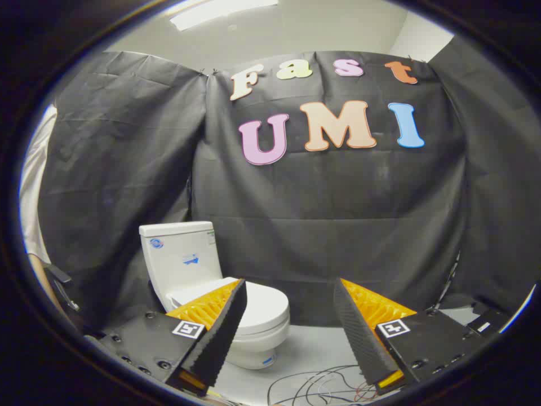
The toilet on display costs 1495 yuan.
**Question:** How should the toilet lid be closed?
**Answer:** Lower it gently, without slamming

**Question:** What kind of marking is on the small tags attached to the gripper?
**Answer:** Black-and-white square fiducial markers

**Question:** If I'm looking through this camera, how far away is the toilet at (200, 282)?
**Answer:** 70.0 centimetres.

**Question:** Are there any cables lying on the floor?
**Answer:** Yes, there are.

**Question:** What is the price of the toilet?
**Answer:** 1495 yuan

